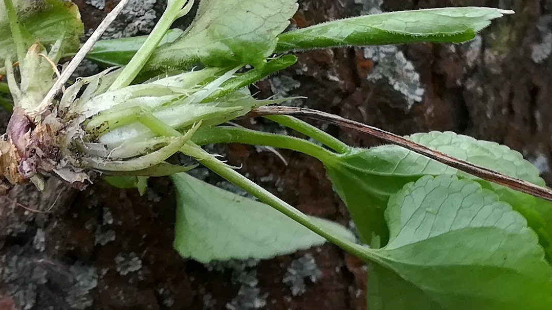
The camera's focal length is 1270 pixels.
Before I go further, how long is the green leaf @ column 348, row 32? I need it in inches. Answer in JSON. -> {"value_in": 2.0}
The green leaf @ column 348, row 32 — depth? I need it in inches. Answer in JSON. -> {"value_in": 6.0}
